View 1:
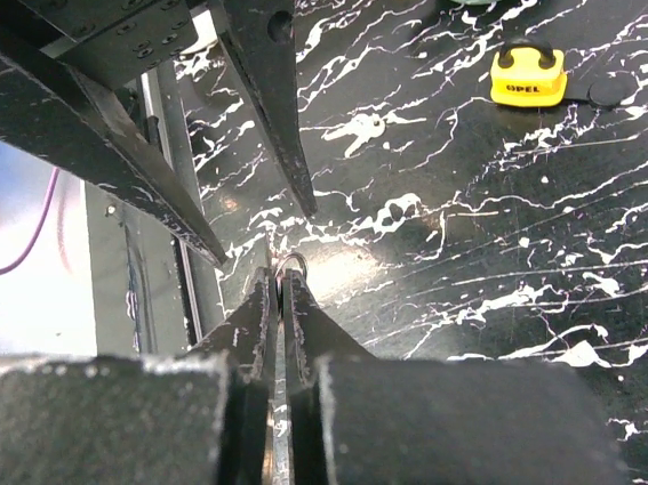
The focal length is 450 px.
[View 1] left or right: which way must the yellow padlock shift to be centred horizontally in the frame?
left
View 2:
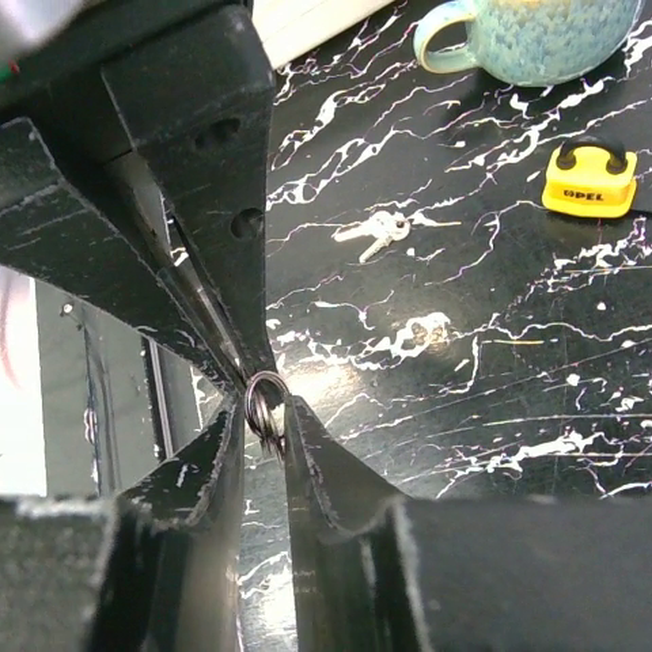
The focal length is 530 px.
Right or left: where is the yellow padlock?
right
